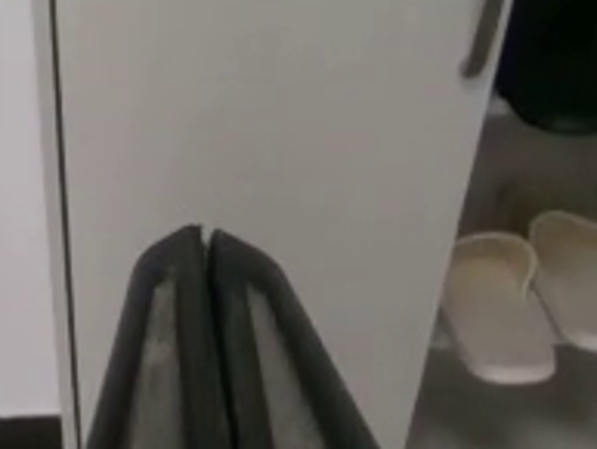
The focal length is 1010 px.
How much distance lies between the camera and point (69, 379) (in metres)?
0.598

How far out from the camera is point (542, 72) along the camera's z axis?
2.086 feet

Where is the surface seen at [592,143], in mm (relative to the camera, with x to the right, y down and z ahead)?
(231, -62, 884)

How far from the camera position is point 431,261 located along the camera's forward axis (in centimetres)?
61.6

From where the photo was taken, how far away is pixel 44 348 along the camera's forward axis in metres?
0.907

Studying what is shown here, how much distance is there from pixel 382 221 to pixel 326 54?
0.113m

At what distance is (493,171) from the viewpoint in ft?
2.886

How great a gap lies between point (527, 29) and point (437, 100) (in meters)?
0.145

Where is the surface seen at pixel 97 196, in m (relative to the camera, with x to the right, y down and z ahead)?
(-0.108, -0.015, 0.535)

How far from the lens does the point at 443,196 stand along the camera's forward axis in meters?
0.589

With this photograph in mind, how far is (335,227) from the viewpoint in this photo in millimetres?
587

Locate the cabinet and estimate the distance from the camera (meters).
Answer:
(298, 78), 0.525 meters

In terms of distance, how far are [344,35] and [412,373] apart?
0.243 m

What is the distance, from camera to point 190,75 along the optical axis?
0.509 m
